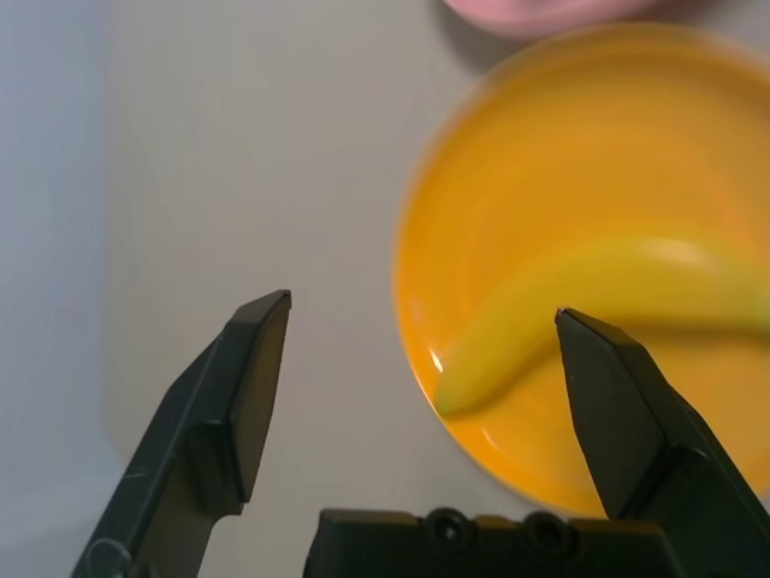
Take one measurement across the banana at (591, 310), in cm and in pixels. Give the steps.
Physical size: about 12.0 cm
Edges: (453, 346), (760, 268)
Size in the image = sqrt((760 - 453)^2 + (346 - 268)^2) = 317 px
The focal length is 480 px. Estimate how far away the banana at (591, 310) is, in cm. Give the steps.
Distance from the camera = focal length * physical size / size in the image = 480 * 12.0 / 317 = 18.2 cm
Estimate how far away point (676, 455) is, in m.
0.076
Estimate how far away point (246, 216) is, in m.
0.388
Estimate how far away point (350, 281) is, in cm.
29.6
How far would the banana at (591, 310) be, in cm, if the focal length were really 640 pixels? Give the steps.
Distance from the camera = focal length * physical size / size in the image = 640 * 12.0 / 317 = 24.2 cm
